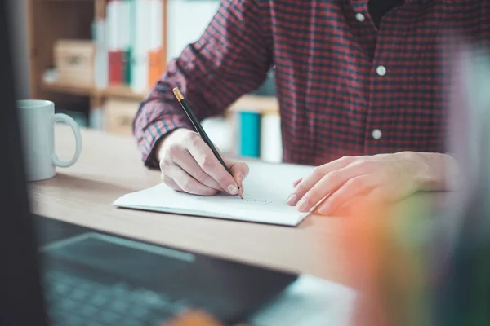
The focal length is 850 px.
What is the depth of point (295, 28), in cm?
151.6
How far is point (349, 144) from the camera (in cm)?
151.5
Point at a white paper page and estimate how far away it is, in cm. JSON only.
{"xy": [226, 206], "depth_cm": 107.4}
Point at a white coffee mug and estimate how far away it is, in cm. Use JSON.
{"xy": [43, 138], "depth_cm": 118.1}
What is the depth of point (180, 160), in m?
1.14
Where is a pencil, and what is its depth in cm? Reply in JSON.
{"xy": [201, 130], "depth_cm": 113.9}
